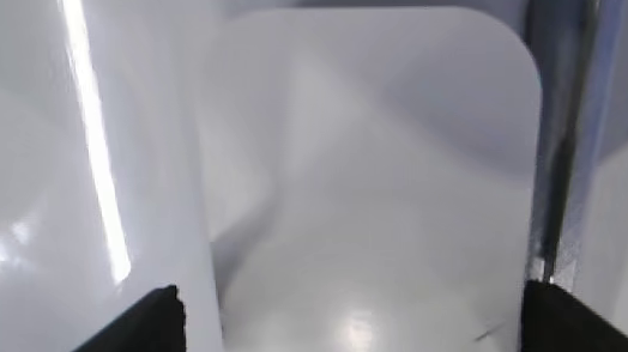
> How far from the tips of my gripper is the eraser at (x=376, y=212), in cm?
3 cm
